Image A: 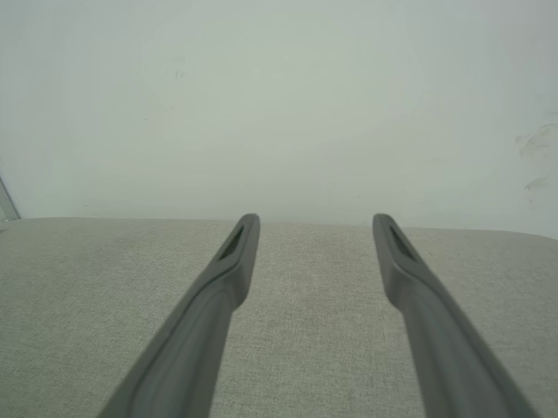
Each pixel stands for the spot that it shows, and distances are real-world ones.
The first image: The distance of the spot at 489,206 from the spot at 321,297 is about 495 millimetres.
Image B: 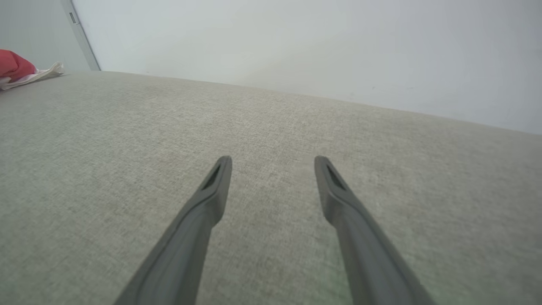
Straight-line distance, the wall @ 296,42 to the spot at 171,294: 470 millimetres.
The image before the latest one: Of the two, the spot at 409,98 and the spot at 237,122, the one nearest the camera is the spot at 409,98.
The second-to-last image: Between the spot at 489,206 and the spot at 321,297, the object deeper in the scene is the spot at 489,206.
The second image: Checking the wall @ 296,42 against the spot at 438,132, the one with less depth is the spot at 438,132.
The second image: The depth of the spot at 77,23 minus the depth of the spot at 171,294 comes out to 624 millimetres.
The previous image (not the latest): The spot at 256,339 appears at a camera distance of 264 millimetres.
